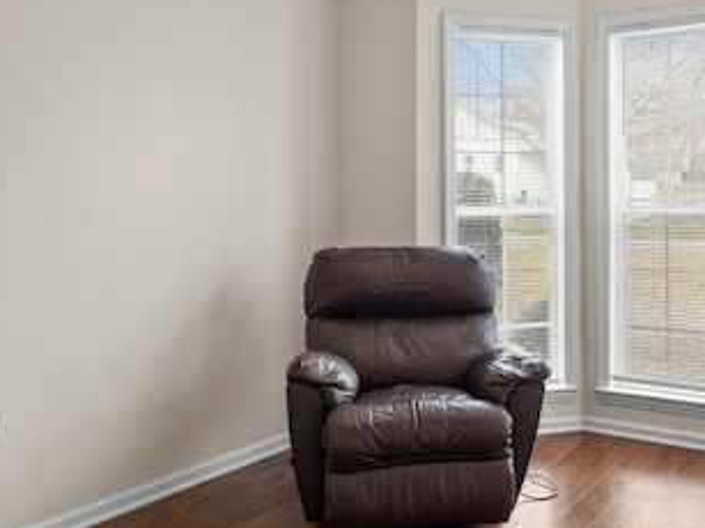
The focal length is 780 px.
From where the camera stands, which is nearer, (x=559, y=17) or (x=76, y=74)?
(x=76, y=74)

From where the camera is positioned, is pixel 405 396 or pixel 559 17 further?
pixel 559 17

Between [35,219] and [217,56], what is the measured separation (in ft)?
3.72

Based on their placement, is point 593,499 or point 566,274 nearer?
point 593,499

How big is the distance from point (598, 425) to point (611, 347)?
1.41ft

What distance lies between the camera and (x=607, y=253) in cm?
397

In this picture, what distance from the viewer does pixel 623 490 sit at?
3.24 m

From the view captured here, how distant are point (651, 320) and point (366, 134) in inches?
70.8

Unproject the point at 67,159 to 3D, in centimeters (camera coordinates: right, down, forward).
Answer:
(-105, -40, 311)

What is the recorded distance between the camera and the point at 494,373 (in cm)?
293

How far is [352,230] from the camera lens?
4271 millimetres

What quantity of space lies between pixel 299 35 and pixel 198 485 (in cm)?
224

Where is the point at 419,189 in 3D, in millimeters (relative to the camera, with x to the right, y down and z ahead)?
(355, -385, 3997)

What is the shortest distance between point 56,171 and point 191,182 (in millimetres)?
630

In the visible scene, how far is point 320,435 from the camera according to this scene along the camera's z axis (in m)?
2.87

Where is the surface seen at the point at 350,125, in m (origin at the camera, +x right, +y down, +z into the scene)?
(0.00, -0.75, 4.25)

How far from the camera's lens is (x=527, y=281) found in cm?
411

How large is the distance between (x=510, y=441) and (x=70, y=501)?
1688 millimetres

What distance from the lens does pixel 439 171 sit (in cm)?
402

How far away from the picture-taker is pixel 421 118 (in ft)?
13.1

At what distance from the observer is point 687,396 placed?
377 centimetres
